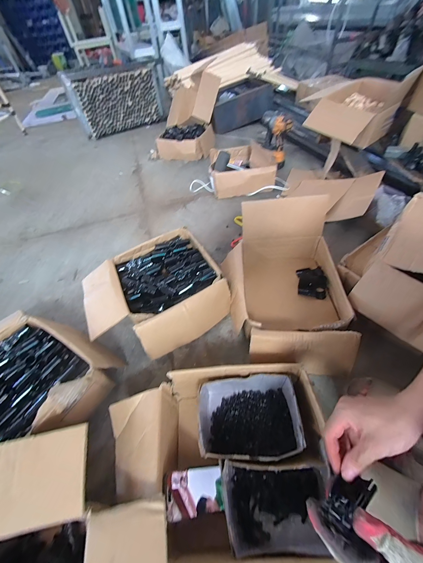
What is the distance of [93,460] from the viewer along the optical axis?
527mm

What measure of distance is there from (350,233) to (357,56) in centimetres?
175.8

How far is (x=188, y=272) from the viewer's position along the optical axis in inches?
31.00

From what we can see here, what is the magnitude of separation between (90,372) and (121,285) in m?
0.272

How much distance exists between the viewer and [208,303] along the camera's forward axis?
71.4 centimetres

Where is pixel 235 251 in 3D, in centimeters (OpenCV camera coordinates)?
(8.5, -10.7, 82.4)

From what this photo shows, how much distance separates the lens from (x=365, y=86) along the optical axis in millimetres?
1180

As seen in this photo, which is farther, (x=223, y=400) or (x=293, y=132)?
(x=293, y=132)

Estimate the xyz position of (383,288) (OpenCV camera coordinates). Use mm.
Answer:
(424, 16, 576)

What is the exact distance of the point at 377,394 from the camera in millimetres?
554

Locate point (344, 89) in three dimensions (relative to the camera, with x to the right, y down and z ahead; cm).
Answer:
(67.8, -98.1, 118.5)

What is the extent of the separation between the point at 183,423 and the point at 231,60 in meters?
2.774

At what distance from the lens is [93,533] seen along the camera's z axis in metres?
0.373

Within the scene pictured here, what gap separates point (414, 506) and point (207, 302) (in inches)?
22.51

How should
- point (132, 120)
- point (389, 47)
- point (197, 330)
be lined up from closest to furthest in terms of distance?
point (197, 330) < point (389, 47) < point (132, 120)

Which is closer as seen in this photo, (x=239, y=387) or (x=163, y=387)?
(x=163, y=387)

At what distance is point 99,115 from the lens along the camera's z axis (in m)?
2.040

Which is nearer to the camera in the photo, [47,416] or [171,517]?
[171,517]

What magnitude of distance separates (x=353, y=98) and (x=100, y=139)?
78.83 inches

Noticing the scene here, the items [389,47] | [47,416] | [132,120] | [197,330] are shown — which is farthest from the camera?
[132,120]

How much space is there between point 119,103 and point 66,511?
2.678m

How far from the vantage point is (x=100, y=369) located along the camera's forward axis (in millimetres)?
592

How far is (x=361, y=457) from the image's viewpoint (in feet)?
1.013
